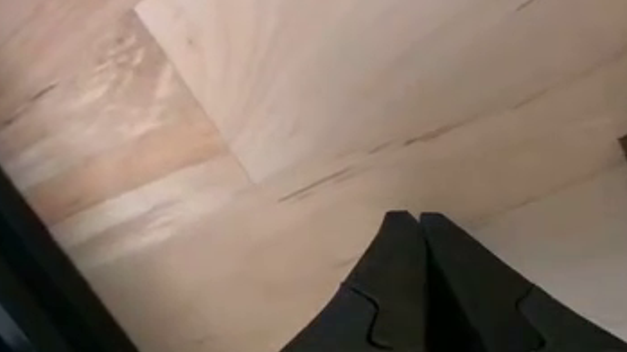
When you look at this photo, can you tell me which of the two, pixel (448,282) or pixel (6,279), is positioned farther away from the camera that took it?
pixel (6,279)
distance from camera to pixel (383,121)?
~10.7 cm
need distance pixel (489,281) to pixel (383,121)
~4.1 cm
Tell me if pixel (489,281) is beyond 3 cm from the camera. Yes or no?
yes
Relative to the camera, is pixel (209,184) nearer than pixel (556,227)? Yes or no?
no
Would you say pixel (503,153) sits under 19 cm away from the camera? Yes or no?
yes
